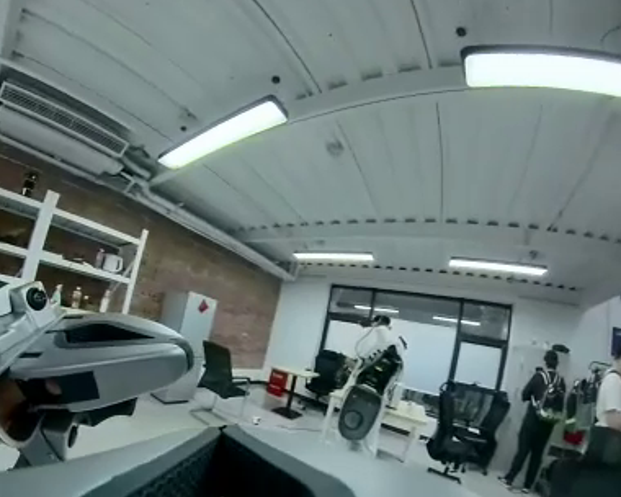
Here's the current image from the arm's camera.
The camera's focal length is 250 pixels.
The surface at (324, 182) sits 294 centimetres from the camera.
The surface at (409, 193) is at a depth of 288 centimetres.
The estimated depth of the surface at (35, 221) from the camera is 158 centimetres.
